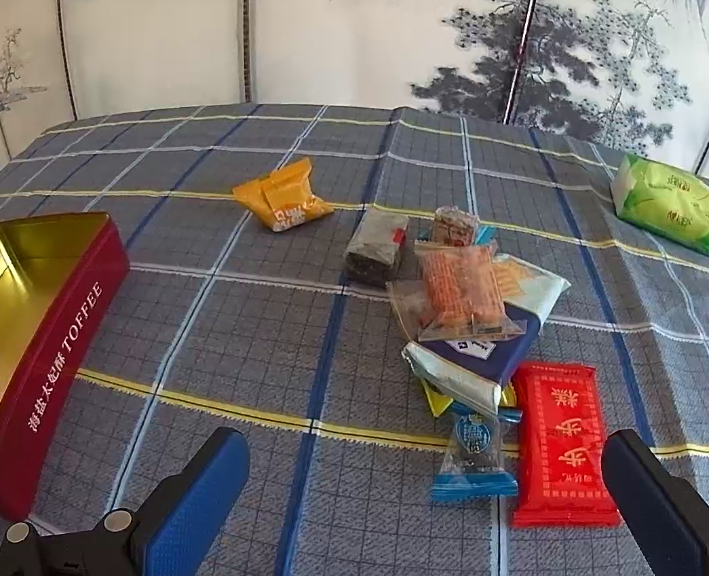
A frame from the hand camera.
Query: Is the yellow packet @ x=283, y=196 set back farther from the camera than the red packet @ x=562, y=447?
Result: Yes.
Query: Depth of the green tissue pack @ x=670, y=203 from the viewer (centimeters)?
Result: Around 35.4 cm.
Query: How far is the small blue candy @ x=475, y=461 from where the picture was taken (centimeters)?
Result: Looks like 19.3 cm.
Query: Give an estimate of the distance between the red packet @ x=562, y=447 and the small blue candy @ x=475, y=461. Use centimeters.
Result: It comes to 5.4 cm.
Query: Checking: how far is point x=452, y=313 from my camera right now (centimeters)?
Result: It's 21.2 cm away.
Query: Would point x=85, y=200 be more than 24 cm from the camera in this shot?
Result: Yes.
